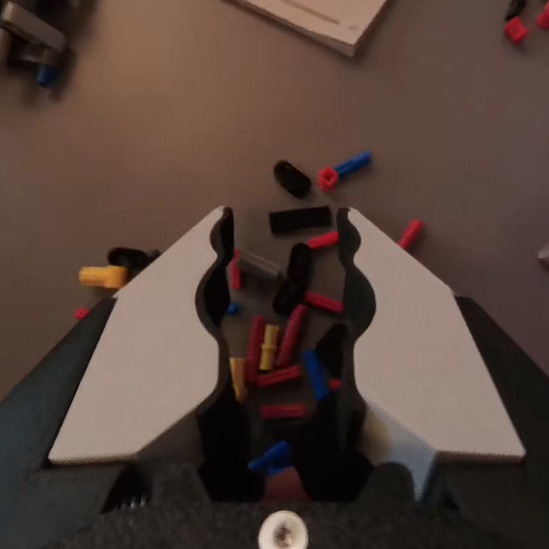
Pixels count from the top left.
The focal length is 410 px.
Q: Report the depth value at point (416, 188). [metres] Answer in a sentence.
A: Point (416, 188) appears at a camera distance of 0.160 metres.
Q: At what distance from the camera does point (303, 16) appear in metres? Answer in a sentence.
A: Point (303, 16) has a depth from the camera of 0.172 metres.
Q: how far away is point (303, 16) from point (38, 464)
[metres] Answer in a sentence.
A: The estimated distance from point (303, 16) to point (38, 464) is 0.183 metres.
Q: what is distance of point (210, 438) to the camera
[metres] Answer in a sentence.
A: Point (210, 438) has a depth from the camera of 0.075 metres.
Q: In this picture, how far from the camera is point (109, 268) in metres? Answer in a sentence.
A: The depth of point (109, 268) is 0.158 metres.
Q: distance camera point (38, 464)
[metres] Answer in a sentence.
A: The image puts point (38, 464) at a depth of 0.064 metres.
Q: Is point (199, 98) more remote from the camera than point (42, 428)? Return a boolean.
A: true
